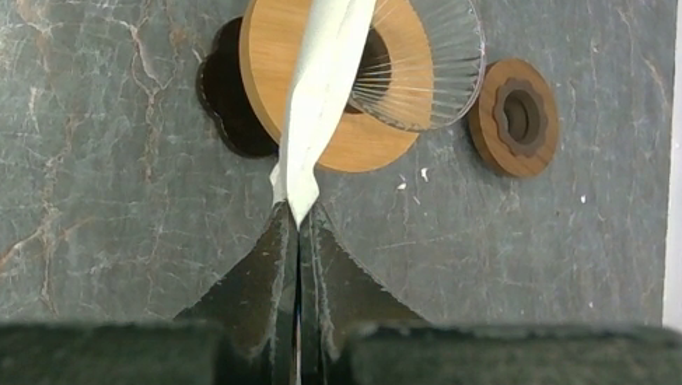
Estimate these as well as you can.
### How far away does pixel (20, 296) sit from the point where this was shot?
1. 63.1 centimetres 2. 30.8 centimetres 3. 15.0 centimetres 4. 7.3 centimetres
2

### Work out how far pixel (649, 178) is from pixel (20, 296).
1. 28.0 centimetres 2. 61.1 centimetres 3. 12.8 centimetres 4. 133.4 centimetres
2

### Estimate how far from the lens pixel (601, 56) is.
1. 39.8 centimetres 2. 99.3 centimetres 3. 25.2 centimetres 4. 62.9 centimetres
4

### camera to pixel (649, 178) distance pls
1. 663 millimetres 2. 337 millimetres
1

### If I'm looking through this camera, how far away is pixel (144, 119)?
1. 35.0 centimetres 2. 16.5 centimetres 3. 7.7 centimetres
1

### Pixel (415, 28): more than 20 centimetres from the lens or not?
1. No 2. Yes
2

